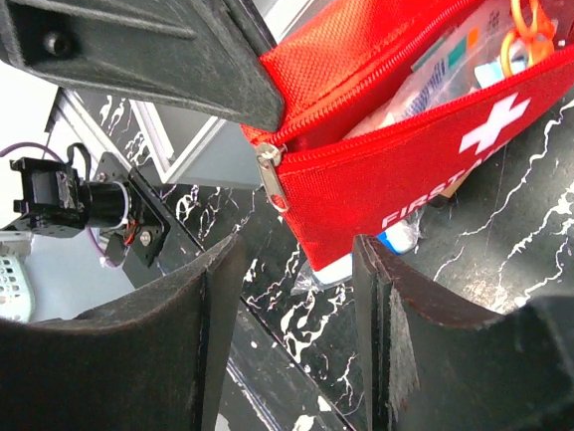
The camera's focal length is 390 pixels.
For the fingers to line up with the scissors, the hand should shift 9 cm right.
The scissors has a depth from the camera of 14 cm.
From the hand's current position, the red pouch is to the right.
